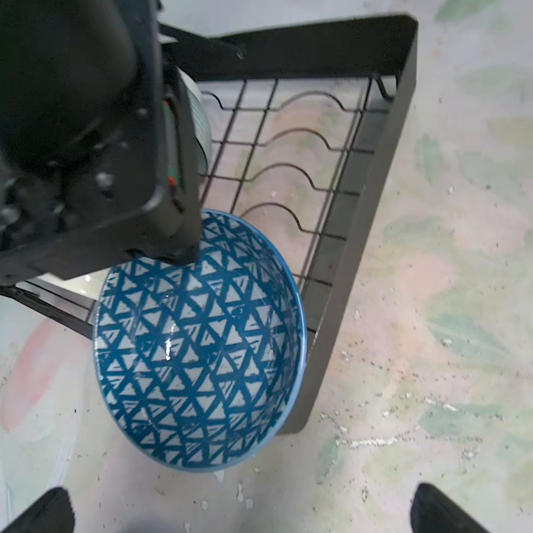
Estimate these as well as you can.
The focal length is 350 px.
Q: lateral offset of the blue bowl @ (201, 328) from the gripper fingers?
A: left: 2.2cm
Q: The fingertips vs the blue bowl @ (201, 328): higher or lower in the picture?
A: lower
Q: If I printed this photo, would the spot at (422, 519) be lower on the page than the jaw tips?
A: yes
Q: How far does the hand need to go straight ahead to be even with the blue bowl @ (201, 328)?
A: 10.2cm
